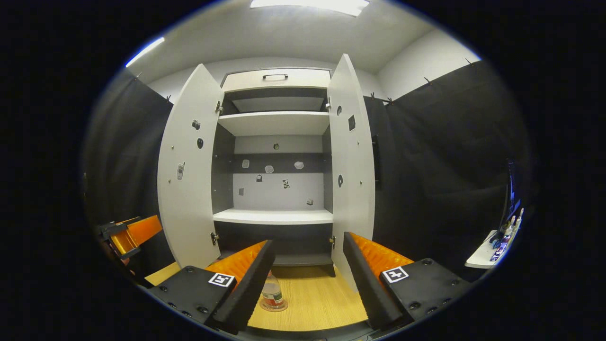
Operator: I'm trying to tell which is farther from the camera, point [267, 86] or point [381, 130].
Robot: Point [381, 130].
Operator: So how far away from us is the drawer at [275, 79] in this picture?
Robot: 54.1 cm.
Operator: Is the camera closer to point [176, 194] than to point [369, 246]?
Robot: No.
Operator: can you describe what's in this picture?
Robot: a fisheye view from a gripper with orange and black fingers facing a white cabinet with its doors open, with a clear container below and dark curtains on both sides.
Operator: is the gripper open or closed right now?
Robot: it's open
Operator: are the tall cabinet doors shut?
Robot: no, they're open
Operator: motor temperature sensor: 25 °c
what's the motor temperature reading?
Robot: 25 °c
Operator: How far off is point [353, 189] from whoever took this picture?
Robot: 36.7 cm.
